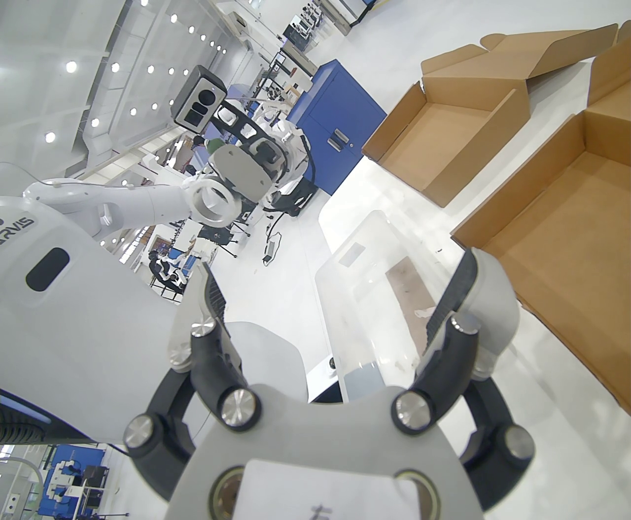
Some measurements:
Q: What's the depth of pixel (562, 319) in this frame in metres?
A: 0.253
Q: What's the depth of the blue cabinet at (340, 124) in this frame in metres?
A: 1.363
Q: What's the depth of pixel (508, 68) in this frame in metres?
A: 0.412
Q: What's the depth of pixel (532, 283) in this frame in metres?
A: 0.289
Q: What's the depth of pixel (339, 52) in this frame in metres?
A: 4.431
Q: What's the depth of pixel (468, 131) in this frame in metres?
A: 0.479
Q: Find which of pixel (567, 430) and pixel (534, 162) lies farther from the camera.
A: pixel (534, 162)
Q: How far from the blue cabinet at (340, 124) is pixel (567, 430) in metres?
A: 1.470
